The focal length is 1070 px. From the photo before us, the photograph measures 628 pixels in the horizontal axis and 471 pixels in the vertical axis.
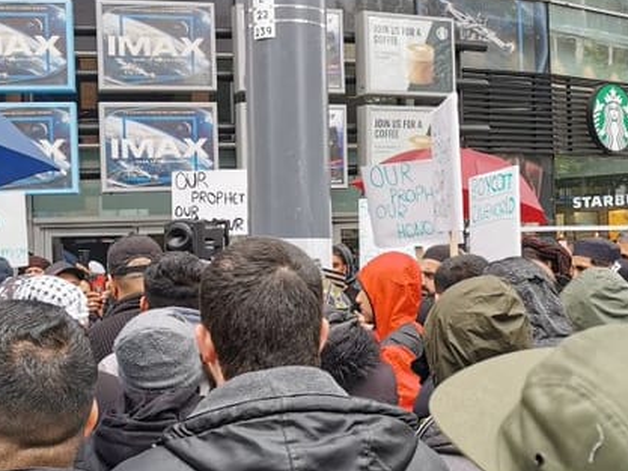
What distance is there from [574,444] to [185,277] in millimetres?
3354

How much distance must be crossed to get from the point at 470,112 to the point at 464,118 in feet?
0.43

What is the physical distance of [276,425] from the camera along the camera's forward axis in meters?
2.02

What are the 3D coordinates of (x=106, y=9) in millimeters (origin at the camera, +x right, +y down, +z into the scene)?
(-2767, -3011, 14508)

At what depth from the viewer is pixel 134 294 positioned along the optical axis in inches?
217

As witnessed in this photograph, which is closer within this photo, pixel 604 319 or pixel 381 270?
pixel 604 319

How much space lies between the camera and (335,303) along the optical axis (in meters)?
5.64

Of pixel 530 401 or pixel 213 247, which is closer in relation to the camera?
pixel 530 401

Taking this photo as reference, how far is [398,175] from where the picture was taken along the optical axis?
8010 mm

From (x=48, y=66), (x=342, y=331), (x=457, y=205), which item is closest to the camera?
(x=342, y=331)

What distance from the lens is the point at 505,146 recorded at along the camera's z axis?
16726 millimetres

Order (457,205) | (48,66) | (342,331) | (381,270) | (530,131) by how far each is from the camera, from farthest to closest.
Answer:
(530,131) → (48,66) → (457,205) → (381,270) → (342,331)

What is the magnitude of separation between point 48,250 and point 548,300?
1088 cm

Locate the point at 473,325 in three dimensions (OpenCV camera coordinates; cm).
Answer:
(44, 25, 292)

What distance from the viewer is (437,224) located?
305 inches

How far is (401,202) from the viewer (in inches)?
317

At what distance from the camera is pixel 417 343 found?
16.2 feet

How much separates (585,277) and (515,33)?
13.4m

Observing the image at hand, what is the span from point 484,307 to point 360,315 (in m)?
3.20

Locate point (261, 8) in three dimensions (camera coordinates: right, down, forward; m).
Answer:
(-0.27, -1.17, 5.58)

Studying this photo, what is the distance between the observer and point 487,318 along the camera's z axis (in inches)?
115

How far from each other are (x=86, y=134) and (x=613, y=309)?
11.5m
